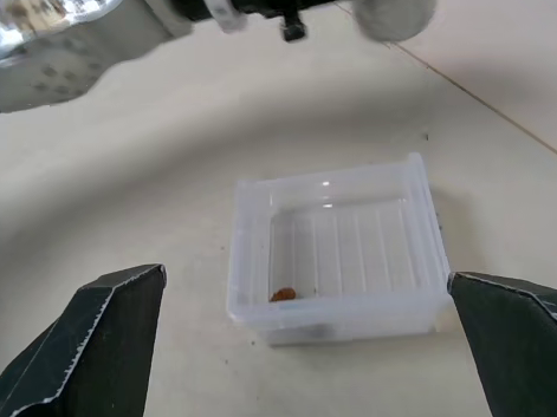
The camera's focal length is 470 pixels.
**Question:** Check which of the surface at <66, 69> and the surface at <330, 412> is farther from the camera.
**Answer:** The surface at <66, 69> sits farther back.

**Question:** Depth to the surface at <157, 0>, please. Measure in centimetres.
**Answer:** Depth: 23.9 cm.

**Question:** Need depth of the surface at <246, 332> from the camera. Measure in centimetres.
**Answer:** Estimated at 24.4 cm.

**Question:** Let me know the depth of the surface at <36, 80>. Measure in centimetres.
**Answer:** I'd estimate 26.6 cm.

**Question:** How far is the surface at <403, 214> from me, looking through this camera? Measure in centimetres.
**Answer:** The surface at <403, 214> sits about 26.3 cm away.

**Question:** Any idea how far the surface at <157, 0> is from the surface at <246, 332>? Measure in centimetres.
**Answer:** 17.5 cm or so.

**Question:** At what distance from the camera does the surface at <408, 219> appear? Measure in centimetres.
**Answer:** The surface at <408, 219> sits about 26.0 cm away.

